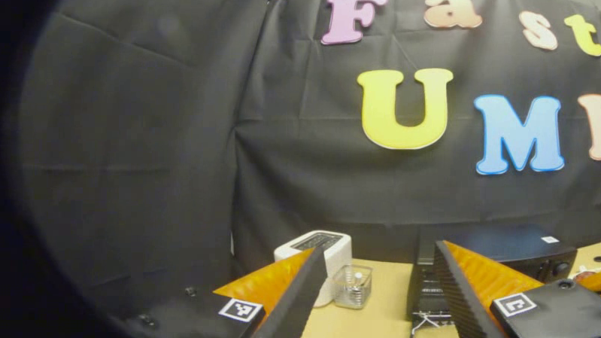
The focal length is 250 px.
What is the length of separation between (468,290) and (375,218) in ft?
2.52

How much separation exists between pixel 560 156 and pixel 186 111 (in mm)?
1392

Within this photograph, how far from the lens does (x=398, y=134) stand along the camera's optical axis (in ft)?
2.54

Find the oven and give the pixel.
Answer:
(503,248)

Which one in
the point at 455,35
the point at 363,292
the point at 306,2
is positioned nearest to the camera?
the point at 363,292

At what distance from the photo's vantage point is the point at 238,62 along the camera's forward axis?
0.96 metres

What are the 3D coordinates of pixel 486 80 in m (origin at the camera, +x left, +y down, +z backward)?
(-0.677, -0.370, -0.638)

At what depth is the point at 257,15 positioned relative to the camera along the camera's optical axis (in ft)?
3.44

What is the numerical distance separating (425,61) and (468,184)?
1.865 feet

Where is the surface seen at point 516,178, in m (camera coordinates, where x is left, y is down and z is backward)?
(-0.721, 0.067, -0.578)

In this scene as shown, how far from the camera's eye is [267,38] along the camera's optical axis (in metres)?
1.04

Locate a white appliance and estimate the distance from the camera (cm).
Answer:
[341, 255], 59.9 cm

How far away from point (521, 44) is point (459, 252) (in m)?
1.12

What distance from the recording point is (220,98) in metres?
0.90

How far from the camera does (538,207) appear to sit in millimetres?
523

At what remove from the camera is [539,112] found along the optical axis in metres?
0.53

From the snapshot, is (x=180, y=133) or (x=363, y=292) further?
(x=180, y=133)

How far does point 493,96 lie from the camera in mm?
623

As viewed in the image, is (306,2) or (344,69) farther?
(306,2)

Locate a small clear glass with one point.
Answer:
[352,287]
